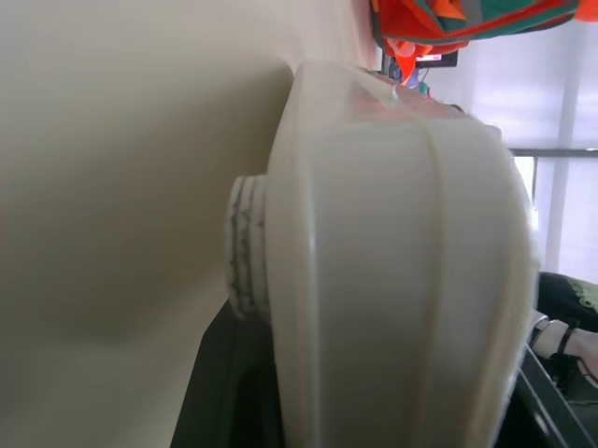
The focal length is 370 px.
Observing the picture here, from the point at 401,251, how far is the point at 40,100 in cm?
7.1

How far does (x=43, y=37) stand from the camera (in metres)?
0.07

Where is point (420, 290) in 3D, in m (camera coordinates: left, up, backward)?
(-0.019, -0.010, -0.057)

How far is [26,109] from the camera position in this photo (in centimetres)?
6.6

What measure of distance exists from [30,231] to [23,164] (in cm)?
1.3

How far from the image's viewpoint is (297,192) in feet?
0.19

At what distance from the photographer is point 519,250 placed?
5.8 centimetres

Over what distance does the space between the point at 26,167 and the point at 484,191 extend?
8.1cm

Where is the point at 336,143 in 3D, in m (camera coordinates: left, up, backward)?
(-0.006, 0.014, -0.061)

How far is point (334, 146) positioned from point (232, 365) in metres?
0.04

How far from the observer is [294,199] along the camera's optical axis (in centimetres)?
5.8

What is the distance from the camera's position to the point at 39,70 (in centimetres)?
6.7

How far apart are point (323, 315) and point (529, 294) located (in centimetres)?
3.3

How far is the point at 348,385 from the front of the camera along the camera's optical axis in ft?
0.20

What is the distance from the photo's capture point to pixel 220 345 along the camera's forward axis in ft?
0.22

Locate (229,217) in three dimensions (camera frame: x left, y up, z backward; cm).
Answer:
(1.2, 0.2, -6.2)

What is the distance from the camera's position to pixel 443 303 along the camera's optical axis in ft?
0.19
